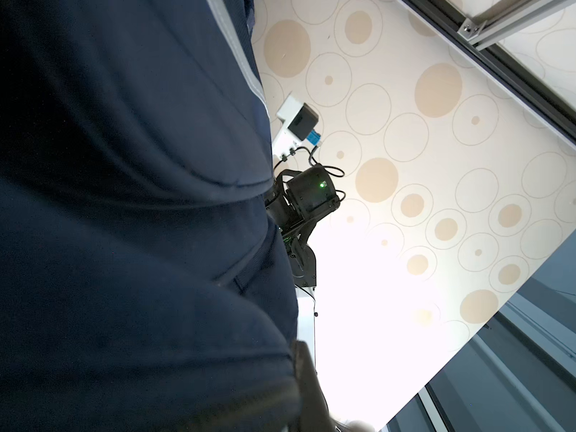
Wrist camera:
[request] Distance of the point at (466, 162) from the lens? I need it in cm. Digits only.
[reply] 59.6
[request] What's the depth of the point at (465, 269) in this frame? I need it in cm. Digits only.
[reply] 67.2
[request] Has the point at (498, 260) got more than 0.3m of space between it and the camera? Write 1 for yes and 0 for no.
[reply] 1
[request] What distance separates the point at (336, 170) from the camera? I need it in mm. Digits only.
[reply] 603
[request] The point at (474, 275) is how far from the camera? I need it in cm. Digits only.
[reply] 67.7
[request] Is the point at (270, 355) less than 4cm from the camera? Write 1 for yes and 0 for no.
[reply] 0
